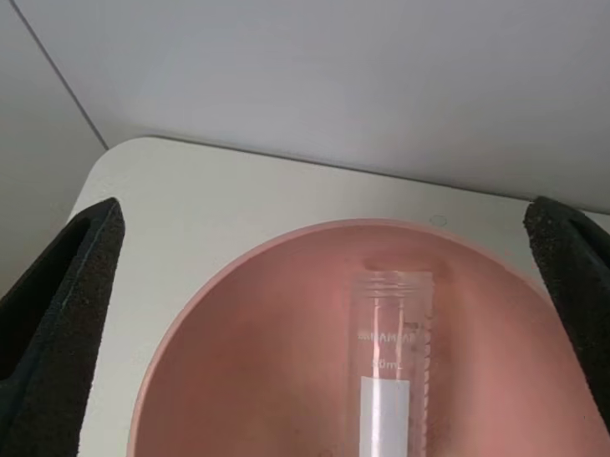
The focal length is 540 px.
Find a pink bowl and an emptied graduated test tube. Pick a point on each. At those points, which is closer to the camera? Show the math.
Pink bowl: pixel (241, 408), depth ~ 21.6 cm
Emptied graduated test tube: pixel (388, 292), depth ~ 19.2 cm
Comparison: 19.2 < 21.6
Closer to the camera: emptied graduated test tube
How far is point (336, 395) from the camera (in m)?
0.23
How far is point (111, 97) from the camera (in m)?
0.28
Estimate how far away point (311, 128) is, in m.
0.27
